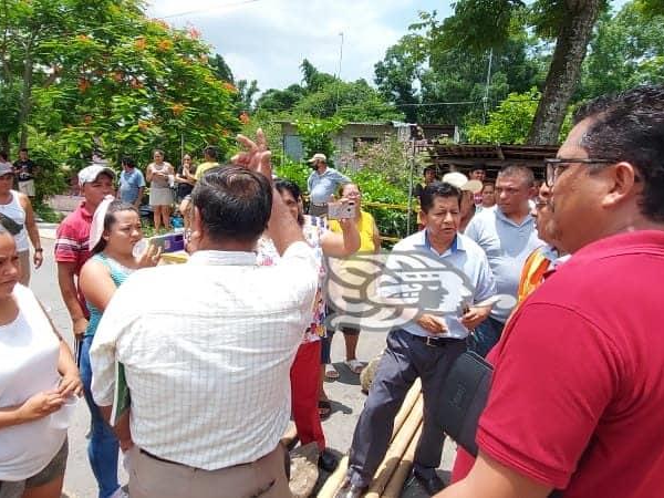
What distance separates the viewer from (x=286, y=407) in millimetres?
1852

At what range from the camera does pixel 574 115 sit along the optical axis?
3.92 feet

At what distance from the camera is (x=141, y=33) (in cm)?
1297

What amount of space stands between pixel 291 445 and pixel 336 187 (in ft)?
19.5

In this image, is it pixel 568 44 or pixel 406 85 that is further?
pixel 406 85

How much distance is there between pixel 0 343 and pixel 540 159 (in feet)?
23.6

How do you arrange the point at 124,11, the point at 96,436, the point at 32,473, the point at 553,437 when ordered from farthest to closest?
1. the point at 124,11
2. the point at 96,436
3. the point at 32,473
4. the point at 553,437

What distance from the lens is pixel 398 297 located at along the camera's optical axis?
3.42 m

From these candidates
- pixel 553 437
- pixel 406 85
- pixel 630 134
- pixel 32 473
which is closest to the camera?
pixel 553 437

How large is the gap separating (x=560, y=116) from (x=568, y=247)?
28.2 ft

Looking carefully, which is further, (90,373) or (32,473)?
(90,373)

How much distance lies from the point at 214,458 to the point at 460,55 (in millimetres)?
11273

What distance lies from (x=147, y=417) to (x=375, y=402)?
1572 millimetres

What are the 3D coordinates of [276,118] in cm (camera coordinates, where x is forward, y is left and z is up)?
(3287, 346, 800)

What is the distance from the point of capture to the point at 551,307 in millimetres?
916

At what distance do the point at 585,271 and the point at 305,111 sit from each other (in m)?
49.2

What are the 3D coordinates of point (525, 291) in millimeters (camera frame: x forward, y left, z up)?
(3101, -1106, -245)

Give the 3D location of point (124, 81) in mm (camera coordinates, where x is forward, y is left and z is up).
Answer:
(12421, 4864, 3922)

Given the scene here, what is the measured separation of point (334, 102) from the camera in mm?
48395

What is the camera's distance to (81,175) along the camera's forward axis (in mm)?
4027

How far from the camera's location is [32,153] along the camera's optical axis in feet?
46.9

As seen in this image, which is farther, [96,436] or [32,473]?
[96,436]

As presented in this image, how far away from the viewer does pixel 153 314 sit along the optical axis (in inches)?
58.6
